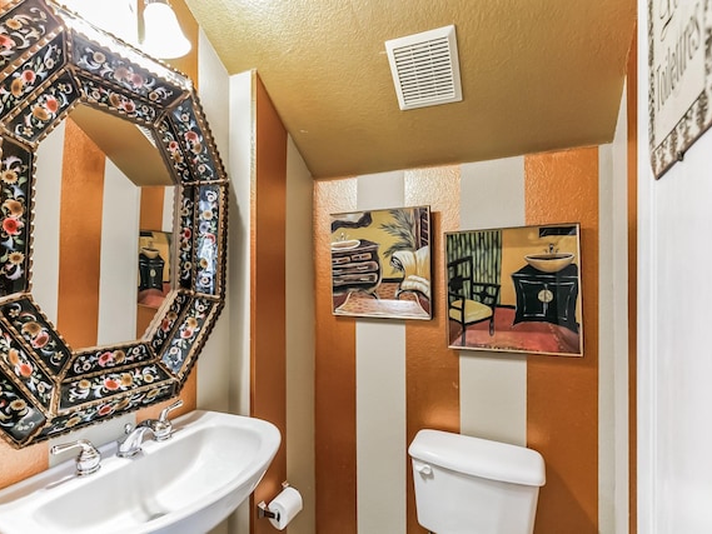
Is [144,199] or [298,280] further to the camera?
[298,280]

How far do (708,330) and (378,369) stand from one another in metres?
1.18

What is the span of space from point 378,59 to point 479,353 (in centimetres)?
108

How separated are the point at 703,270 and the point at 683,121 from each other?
199 millimetres

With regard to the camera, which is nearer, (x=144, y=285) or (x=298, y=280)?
(x=144, y=285)

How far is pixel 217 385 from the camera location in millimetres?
1227

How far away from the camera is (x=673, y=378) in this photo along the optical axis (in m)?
0.57

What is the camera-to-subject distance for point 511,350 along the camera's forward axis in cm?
132

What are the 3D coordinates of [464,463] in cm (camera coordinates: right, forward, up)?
(35, 119, -64)

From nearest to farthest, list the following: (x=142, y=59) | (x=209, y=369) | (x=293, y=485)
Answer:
(x=142, y=59), (x=209, y=369), (x=293, y=485)

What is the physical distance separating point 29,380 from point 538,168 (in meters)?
1.57

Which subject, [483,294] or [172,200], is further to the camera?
[483,294]

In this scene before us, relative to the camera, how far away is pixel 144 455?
36.0 inches

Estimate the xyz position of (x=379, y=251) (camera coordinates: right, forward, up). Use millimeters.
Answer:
(96, 1497, 62)

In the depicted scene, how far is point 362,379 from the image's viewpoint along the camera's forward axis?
60.4 inches

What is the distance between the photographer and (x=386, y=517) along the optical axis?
4.86ft

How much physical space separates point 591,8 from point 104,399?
1.58m

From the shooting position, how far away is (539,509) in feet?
4.25

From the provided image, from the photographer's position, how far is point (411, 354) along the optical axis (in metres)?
1.46

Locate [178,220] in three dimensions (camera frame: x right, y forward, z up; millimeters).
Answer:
(-549, 1107, 143)

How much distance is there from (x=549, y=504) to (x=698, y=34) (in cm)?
143

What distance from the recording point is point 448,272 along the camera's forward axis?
1406 millimetres

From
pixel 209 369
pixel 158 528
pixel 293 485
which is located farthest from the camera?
pixel 293 485
